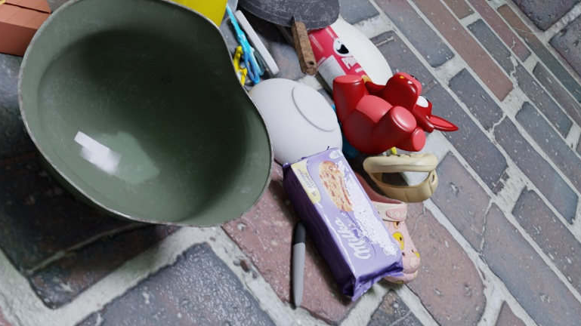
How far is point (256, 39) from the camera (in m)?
1.131
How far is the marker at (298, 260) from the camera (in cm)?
87.8
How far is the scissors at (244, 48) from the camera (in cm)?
107.4
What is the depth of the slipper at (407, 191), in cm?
110.3
